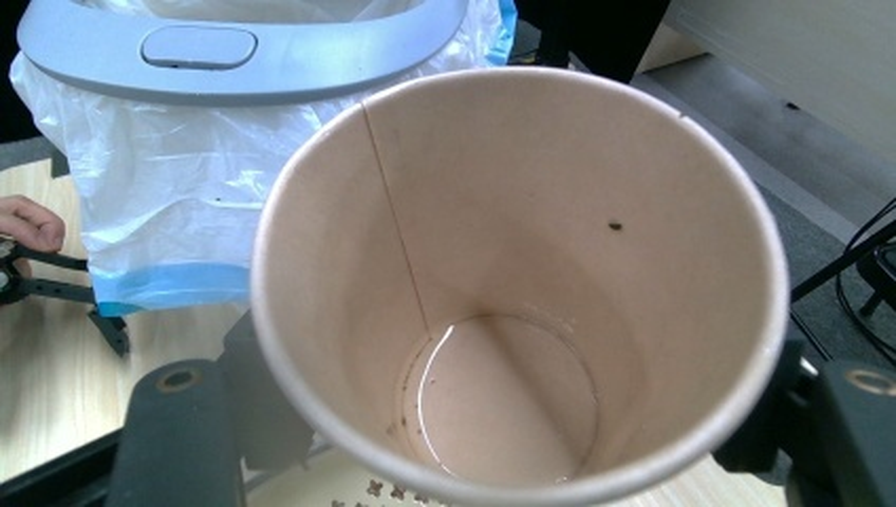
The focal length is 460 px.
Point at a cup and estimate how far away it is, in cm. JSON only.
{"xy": [520, 269], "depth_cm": 15.0}
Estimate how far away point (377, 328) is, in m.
0.125
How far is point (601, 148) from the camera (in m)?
0.094
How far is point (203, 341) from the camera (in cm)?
36.4
